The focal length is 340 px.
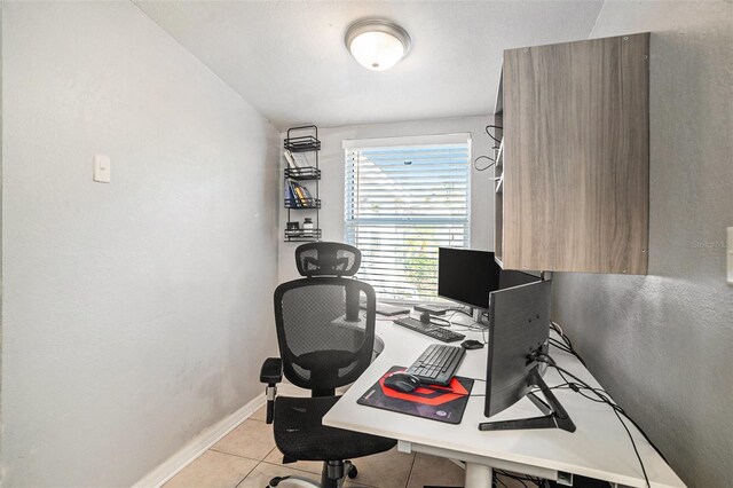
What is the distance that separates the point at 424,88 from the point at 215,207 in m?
1.66

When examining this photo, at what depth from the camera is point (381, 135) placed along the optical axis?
9.97ft

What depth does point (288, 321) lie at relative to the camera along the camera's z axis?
5.60 ft

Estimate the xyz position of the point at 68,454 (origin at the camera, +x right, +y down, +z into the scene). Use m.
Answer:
(-1.24, 0.88, 1.41)

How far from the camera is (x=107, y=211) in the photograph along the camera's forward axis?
156 cm

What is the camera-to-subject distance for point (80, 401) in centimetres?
146

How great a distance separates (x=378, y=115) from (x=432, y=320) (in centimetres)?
173

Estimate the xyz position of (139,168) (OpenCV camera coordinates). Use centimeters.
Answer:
(-116, -38, 172)

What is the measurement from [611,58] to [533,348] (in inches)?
39.3

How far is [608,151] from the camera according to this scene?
3.66ft

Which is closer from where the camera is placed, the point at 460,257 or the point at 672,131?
the point at 672,131

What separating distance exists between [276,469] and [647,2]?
2.74 meters

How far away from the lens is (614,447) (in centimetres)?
92

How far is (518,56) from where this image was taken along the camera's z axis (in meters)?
1.20

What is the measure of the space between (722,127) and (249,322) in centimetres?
278

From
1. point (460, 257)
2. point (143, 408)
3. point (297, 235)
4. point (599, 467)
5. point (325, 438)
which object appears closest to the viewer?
point (599, 467)

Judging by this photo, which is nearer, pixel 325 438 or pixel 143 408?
pixel 325 438

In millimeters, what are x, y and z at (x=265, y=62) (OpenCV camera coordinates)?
(-620, -1110, 2059)

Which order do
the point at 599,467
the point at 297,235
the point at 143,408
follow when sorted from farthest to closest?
the point at 297,235, the point at 143,408, the point at 599,467

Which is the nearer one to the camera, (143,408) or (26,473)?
(26,473)

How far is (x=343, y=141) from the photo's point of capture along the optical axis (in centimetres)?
309

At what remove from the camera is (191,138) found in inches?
81.7

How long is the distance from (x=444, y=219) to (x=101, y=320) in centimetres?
239
